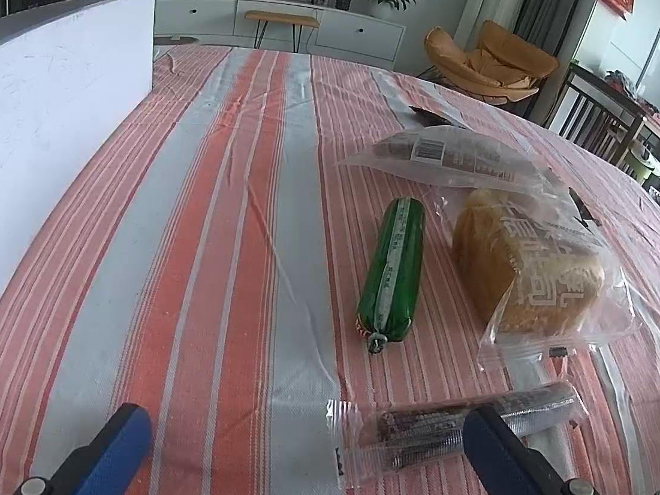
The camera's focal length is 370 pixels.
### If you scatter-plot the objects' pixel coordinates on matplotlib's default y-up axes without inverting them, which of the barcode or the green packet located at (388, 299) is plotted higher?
The green packet.

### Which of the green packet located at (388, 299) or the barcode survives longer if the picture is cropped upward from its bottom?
The barcode.

